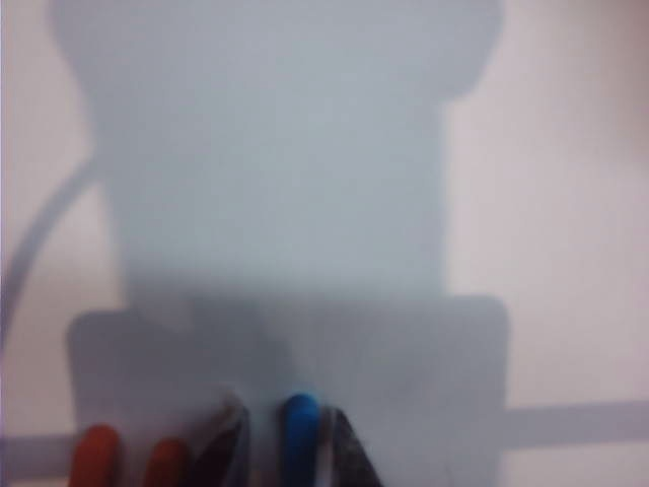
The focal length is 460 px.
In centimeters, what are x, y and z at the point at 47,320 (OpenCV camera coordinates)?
(-5.1, 1.4, 8.4)

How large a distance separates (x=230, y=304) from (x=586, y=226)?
7.0cm

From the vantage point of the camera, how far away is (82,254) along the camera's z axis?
0.268 ft

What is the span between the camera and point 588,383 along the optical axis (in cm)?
9.8

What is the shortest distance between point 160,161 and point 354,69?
3.7cm

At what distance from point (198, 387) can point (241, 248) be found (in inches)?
1.16

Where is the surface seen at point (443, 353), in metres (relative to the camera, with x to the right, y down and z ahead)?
(0.023, 0.022, 0.093)

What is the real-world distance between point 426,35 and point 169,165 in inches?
1.93

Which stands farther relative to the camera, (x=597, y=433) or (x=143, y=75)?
(x=597, y=433)

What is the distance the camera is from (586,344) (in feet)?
0.31

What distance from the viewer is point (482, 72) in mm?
81

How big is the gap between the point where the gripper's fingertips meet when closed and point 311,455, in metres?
0.009

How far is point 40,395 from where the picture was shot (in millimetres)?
87

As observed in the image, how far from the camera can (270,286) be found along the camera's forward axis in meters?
0.09

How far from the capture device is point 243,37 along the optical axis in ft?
0.25

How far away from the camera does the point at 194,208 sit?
3.21 inches

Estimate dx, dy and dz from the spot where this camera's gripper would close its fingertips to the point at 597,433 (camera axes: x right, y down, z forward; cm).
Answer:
(6.8, 0.5, 0.6)

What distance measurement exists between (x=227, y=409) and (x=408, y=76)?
0.07 metres

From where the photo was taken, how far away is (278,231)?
8.4 cm

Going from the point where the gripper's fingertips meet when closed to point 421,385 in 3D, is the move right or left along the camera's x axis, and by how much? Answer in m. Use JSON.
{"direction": "right", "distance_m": 0.028}

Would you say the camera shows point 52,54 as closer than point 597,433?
Yes

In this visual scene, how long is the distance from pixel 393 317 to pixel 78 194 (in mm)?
61

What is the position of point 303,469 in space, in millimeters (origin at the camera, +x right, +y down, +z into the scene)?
(-5, 44, 90)
